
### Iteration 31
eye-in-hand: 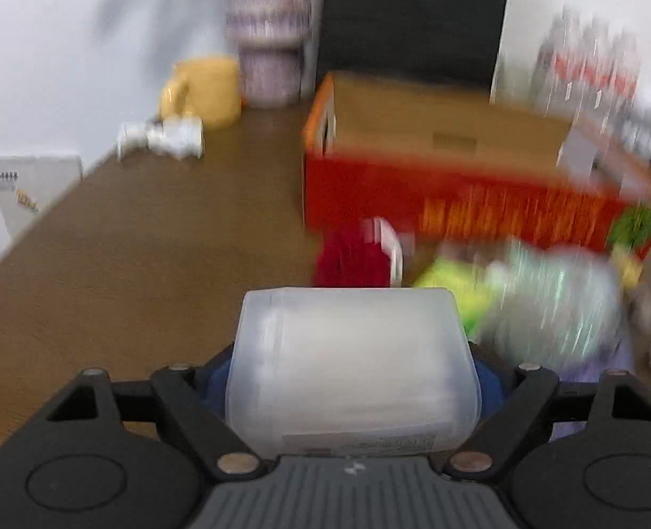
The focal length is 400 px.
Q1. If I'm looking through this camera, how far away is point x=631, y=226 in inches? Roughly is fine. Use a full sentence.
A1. The range from the camera to point x=631, y=226 is 11 inches.


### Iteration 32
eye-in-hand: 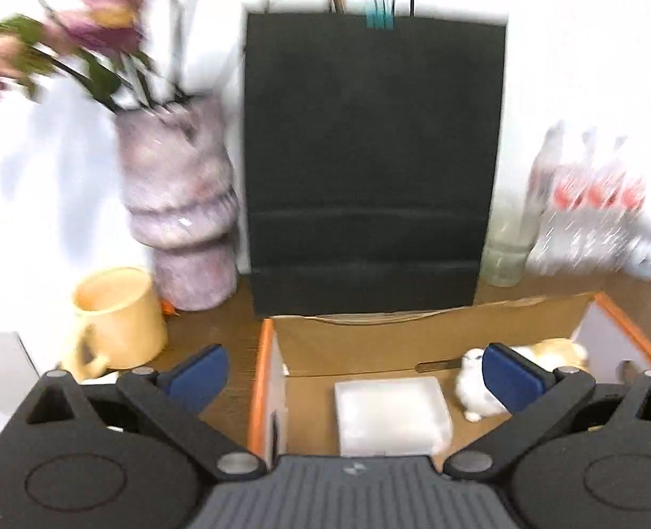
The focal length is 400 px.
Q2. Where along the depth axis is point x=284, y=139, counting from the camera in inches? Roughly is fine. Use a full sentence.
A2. By my estimate, point x=284, y=139 is 15 inches from the camera.

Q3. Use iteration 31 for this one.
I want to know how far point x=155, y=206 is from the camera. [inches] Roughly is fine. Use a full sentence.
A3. The camera sees point x=155, y=206 at a depth of 13 inches.

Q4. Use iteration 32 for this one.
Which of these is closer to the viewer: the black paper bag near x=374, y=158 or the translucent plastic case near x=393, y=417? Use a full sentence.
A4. Between the black paper bag near x=374, y=158 and the translucent plastic case near x=393, y=417, the lens is nearest to the translucent plastic case.


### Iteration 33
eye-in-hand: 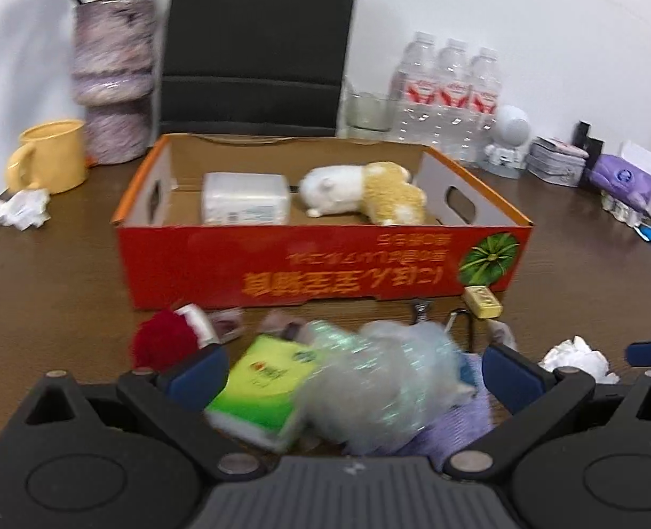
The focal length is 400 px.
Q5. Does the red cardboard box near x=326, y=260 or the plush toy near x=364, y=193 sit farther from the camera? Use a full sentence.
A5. Checking the red cardboard box near x=326, y=260 against the plush toy near x=364, y=193, the farther from the camera turns out to be the plush toy.

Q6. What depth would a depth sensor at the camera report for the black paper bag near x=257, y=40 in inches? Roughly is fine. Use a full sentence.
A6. The estimated depth of the black paper bag near x=257, y=40 from the camera is 18 inches.

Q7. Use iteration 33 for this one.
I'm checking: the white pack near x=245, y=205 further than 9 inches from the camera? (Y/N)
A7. Y

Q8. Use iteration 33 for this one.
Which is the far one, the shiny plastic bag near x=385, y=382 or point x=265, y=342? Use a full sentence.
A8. Of the shiny plastic bag near x=385, y=382 and point x=265, y=342, the one sitting further away is point x=265, y=342.

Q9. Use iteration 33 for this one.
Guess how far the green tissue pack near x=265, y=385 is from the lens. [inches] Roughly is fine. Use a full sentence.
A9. Measured from the camera, the green tissue pack near x=265, y=385 is 8 inches away.

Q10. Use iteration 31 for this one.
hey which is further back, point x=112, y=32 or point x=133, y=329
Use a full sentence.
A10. As for point x=112, y=32 and point x=133, y=329, the farther away is point x=112, y=32.

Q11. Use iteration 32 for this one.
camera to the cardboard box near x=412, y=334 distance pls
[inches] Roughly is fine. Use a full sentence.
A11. By my estimate, the cardboard box near x=412, y=334 is 14 inches from the camera.

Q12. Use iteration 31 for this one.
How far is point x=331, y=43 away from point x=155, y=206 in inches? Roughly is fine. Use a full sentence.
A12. As the crow flies, point x=331, y=43 to point x=155, y=206 is 13 inches.

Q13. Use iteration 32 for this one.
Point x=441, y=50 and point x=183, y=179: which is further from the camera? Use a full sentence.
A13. Measured from the camera, the farther of point x=441, y=50 and point x=183, y=179 is point x=183, y=179.

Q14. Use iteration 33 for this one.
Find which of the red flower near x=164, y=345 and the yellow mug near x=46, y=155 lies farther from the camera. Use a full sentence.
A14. When the red flower near x=164, y=345 and the yellow mug near x=46, y=155 are compared by camera distance, the farther is the yellow mug.

